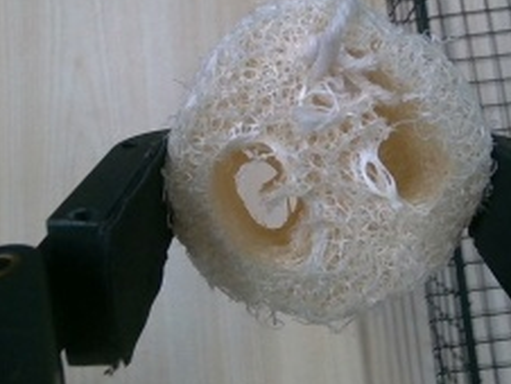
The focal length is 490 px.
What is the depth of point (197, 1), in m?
0.279
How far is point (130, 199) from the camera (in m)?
0.073
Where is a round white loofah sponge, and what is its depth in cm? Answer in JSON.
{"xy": [331, 166], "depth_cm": 8.0}
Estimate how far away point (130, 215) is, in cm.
7.3
